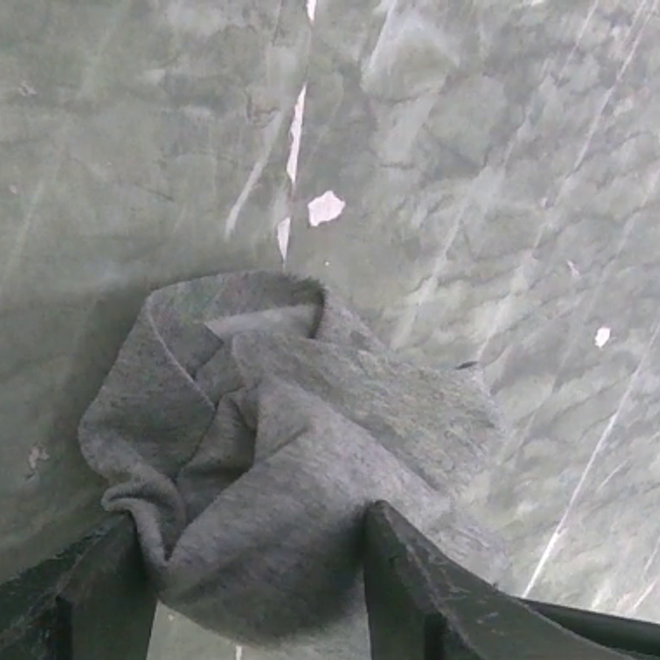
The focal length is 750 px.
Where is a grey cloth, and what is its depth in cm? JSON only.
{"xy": [261, 424], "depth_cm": 14.1}
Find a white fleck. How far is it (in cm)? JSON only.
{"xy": [329, 204], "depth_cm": 15.0}
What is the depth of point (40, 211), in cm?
11.9
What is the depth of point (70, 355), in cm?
13.1
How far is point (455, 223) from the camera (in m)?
0.171
